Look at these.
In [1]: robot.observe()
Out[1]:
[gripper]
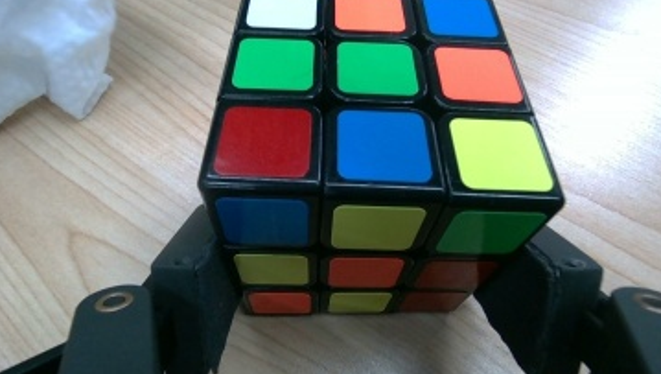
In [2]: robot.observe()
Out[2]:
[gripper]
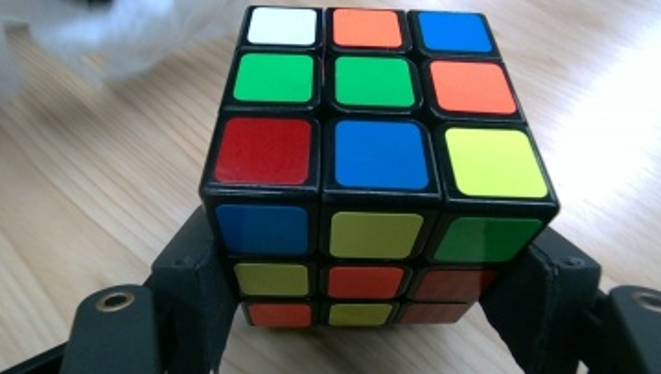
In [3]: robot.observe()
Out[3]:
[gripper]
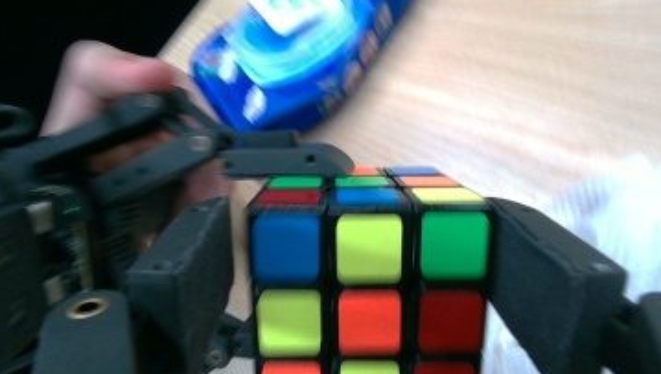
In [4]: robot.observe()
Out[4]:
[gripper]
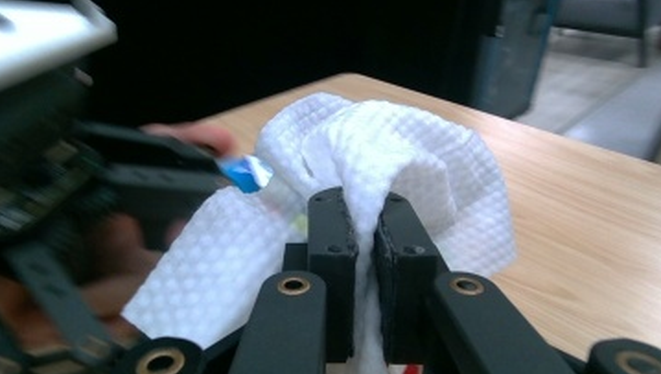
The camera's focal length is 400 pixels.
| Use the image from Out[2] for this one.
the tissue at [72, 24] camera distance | 11.7 centimeters |
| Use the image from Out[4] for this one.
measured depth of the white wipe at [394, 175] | 9.9 centimeters |
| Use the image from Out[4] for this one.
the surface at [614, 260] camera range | 30.9 centimeters |
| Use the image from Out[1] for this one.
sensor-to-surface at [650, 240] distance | 12.6 centimeters |
